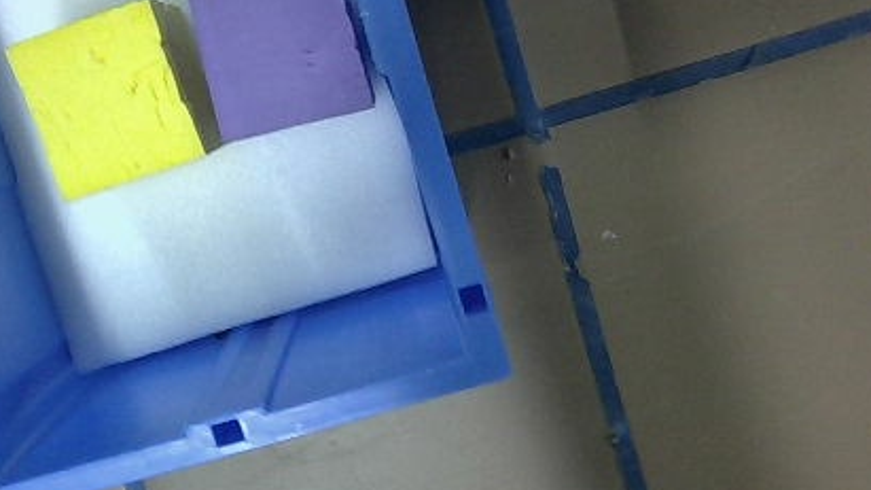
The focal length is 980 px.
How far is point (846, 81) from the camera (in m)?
0.446
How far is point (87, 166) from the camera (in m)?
0.371
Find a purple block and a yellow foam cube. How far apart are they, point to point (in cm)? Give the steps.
Purple block: pixel (276, 26), depth: about 35.8 cm
Yellow foam cube: pixel (107, 83), depth: about 36.5 cm
Gap across the image: about 6.7 cm
Depth gap = 36.5 - 35.8 = 0.7 cm
Total distance = sqrt(gap across the image^2 + depth gap^2) = sqrt(6.7^2 + 0.7^2) = 6.7 cm
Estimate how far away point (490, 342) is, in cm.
32.8
